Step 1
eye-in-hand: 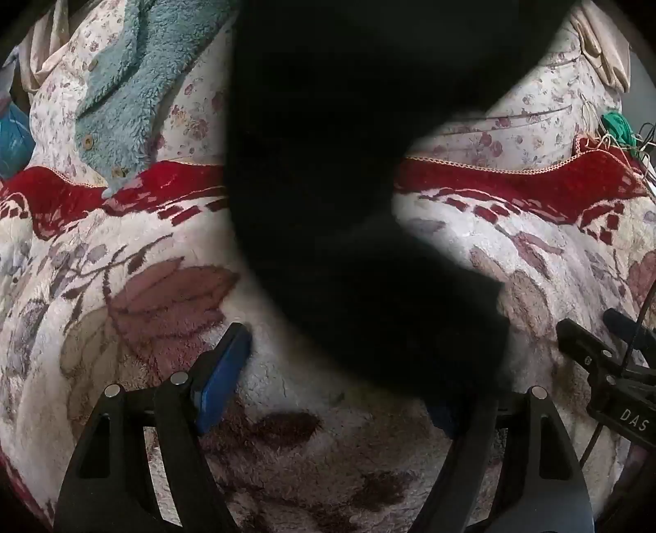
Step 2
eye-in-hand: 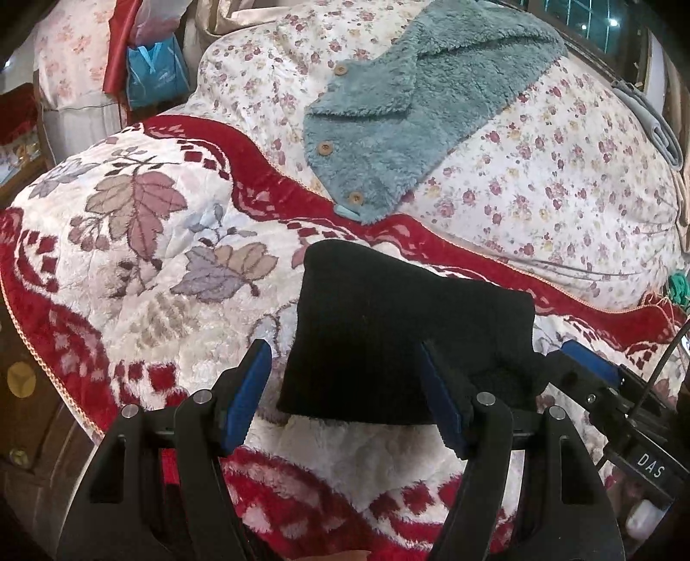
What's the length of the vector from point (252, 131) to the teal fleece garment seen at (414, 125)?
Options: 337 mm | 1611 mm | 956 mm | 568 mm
337 mm

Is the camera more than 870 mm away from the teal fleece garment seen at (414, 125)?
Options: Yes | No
No

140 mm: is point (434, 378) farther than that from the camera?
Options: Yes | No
No

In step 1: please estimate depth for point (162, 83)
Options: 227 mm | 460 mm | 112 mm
227 mm

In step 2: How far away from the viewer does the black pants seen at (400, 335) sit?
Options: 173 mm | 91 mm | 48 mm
173 mm

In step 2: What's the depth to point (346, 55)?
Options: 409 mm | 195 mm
409 mm

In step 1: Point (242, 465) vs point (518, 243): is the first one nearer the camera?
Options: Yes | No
Yes

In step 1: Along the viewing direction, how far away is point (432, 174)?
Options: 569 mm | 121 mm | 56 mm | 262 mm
262 mm

